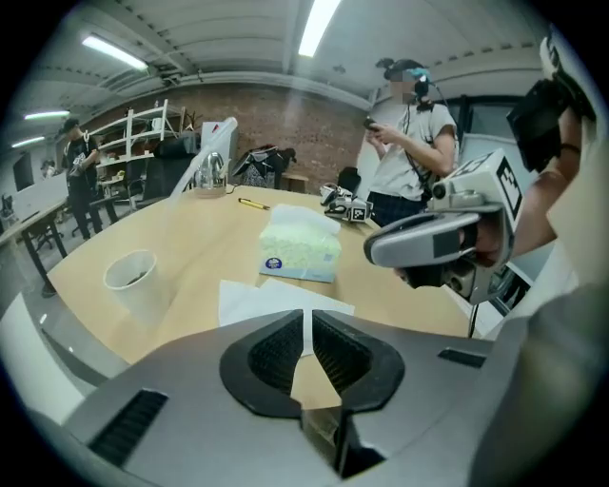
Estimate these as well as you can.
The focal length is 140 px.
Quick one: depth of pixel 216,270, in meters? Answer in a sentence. Along the camera's viewing axis, pixel 216,270 is 0.231 meters out.
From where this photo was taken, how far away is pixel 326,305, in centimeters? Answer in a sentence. From where the picture was taken, pixel 326,305 is about 21.1 centimeters away.
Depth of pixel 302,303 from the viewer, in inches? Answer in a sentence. The depth of pixel 302,303 is 8.0 inches.
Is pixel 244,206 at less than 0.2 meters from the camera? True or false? false
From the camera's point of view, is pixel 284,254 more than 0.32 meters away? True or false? false
